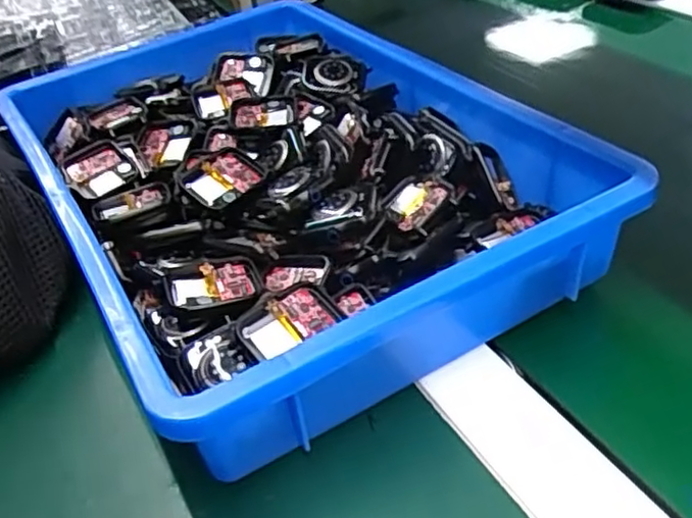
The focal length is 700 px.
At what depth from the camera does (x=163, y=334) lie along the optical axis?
313mm

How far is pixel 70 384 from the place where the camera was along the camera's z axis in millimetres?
353

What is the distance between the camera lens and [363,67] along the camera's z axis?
48.6 cm

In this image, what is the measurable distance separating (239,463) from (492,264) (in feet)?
0.436

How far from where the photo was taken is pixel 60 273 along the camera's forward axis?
0.386 metres

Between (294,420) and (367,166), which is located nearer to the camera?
(294,420)

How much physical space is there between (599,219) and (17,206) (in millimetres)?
295

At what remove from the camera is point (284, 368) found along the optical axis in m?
0.256

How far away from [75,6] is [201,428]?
0.403m

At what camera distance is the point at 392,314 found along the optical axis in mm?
274

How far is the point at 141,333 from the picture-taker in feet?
0.918

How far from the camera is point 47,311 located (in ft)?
1.232

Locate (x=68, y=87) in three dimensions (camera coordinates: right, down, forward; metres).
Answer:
(-0.206, -0.128, 0.514)

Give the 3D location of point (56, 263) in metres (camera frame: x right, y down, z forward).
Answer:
(-0.161, 0.003, 0.385)

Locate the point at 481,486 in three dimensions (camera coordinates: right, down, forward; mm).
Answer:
(54, 91, 280)

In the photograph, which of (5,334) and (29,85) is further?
(29,85)

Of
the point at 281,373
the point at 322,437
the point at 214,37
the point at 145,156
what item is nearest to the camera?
the point at 281,373

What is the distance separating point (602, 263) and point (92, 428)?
0.261m

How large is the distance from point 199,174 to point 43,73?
0.204m

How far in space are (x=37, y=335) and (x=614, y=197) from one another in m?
0.297

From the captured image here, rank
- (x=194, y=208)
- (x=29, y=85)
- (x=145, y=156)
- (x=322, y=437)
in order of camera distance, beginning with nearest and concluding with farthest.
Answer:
1. (x=322, y=437)
2. (x=194, y=208)
3. (x=145, y=156)
4. (x=29, y=85)

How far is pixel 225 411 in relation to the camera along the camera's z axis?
0.247 metres

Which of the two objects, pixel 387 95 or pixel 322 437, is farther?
pixel 387 95
